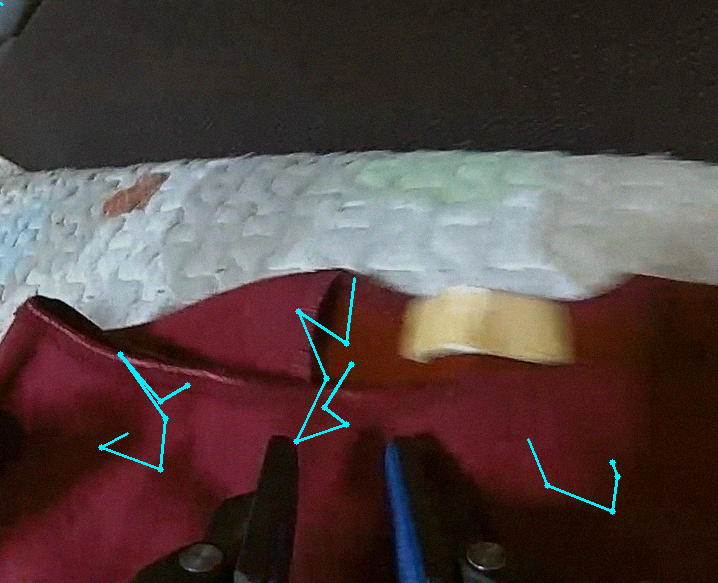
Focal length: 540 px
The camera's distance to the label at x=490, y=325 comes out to 14 cm.
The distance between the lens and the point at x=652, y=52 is 17 cm.
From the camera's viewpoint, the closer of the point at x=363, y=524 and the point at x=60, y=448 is the point at x=363, y=524.
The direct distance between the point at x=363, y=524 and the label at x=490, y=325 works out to 6 cm.
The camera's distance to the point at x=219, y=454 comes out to 14 cm.
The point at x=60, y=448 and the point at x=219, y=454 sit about 6 cm from each other.
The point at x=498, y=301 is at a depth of 14 cm.
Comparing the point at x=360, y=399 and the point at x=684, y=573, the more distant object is the point at x=360, y=399.
